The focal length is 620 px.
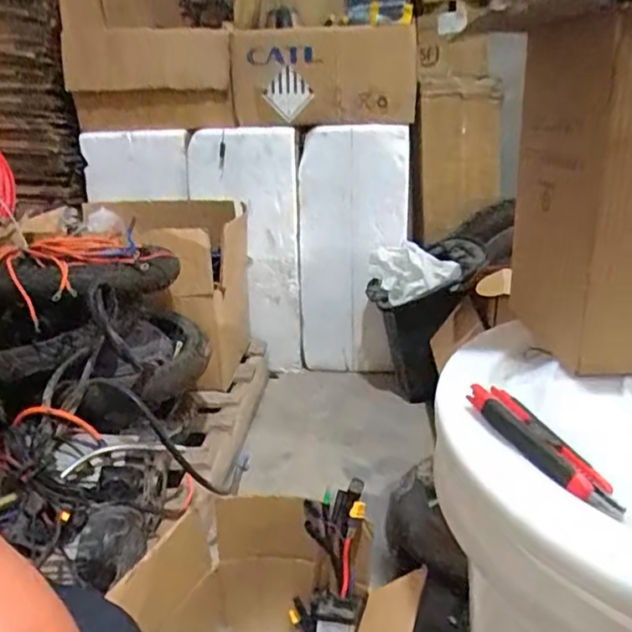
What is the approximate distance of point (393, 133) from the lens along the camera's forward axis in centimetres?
147.8

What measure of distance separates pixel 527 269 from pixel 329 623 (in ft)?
2.12

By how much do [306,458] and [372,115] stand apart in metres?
0.82

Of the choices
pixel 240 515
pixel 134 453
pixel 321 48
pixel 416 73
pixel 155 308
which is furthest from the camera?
pixel 416 73

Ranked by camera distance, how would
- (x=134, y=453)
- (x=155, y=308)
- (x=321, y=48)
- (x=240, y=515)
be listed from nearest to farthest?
(x=240, y=515), (x=134, y=453), (x=155, y=308), (x=321, y=48)

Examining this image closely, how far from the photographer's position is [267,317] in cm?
170.4

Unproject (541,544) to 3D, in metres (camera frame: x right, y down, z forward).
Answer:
(0.132, 0.134, 0.364)

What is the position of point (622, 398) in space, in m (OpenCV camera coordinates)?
(0.242, 0.065, 0.491)

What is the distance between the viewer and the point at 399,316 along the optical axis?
58.36 inches

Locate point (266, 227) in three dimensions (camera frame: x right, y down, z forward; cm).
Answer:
(-13.1, -23.2, 162.8)

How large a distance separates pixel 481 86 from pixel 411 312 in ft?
1.80

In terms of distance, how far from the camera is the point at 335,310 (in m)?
1.67

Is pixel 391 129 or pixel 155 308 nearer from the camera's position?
pixel 155 308

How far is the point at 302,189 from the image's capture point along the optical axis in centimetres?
158.4

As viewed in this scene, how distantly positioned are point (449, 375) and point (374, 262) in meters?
0.97

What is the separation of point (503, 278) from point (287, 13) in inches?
35.89

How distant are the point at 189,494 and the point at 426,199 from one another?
1075 millimetres

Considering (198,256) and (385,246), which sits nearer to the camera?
(198,256)

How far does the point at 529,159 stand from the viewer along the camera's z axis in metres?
0.66

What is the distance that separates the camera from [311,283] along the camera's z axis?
1700mm

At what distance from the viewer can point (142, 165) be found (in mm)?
1601

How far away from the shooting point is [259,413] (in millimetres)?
1552

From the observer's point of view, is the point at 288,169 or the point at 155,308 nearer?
the point at 155,308
